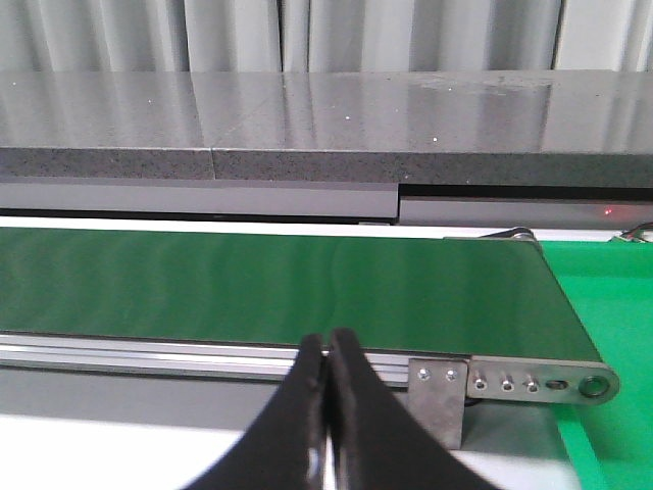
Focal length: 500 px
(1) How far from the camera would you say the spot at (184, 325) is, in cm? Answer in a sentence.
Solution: The spot at (184, 325) is at a depth of 32.1 centimeters.
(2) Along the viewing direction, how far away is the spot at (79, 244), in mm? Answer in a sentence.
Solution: The spot at (79, 244) appears at a camera distance of 427 millimeters.
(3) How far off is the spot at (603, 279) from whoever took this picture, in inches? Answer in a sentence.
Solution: Relative to the camera, the spot at (603, 279) sits at a depth of 18.9 inches.
